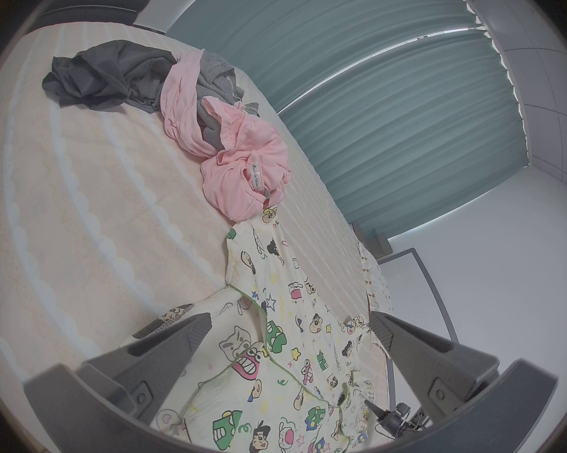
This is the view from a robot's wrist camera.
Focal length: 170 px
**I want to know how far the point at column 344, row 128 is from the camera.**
about 1201 millimetres

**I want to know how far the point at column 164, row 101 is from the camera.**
about 203 millimetres

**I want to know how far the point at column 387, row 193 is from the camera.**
about 1394 millimetres

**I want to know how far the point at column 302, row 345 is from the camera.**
about 264 millimetres

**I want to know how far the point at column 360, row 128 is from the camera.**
about 1170 millimetres

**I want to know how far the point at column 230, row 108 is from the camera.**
about 226 millimetres

